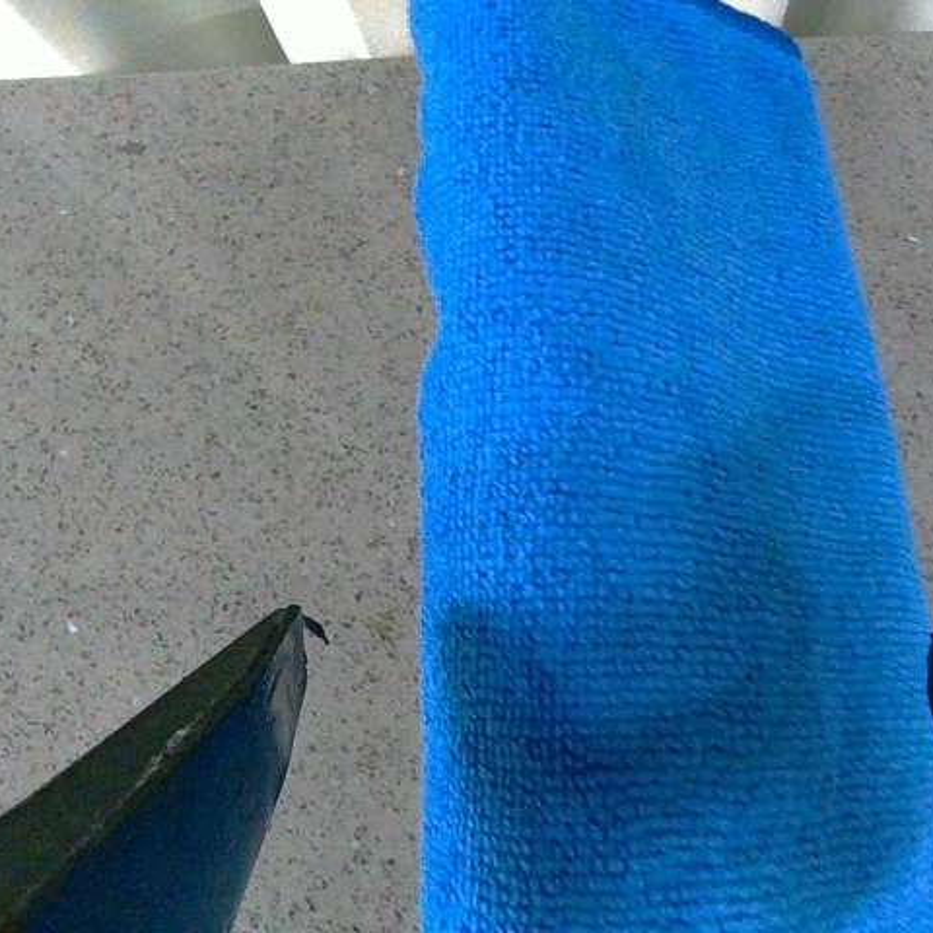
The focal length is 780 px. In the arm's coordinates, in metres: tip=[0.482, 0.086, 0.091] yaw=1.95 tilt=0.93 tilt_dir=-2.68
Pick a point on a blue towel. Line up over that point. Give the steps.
Blue towel: pixel (681, 737)
Where the gripper would land: (607, 649)
Error right in the picture ≈ 0.010 m
Error up in the picture ≈ -0.010 m
Picture right, in the arm's axes = (cos(yaw), sin(yaw)) = (cos(1.95), sin(1.95)) = (-0.370, 0.929)
Picture up, in the arm's axes = (-sin(yaw), cos(yaw)) = (-0.929, -0.370)
Move = error right * picture right + error up * picture up = 0.010 * (-0.370, 0.929) + (-0.010) * (-0.929, -0.370) = (0.006, 0.013) m
Goal = tip + move = (0.482, 0.086) + (0.006, 0.013) = (0.488, 0.099) m
Length of the move = sqrt(0.006^2 + 0.013^2) = 0.014 m
Lined up before the move (within 0.02 m)? 0.014 < 0.02, so yes
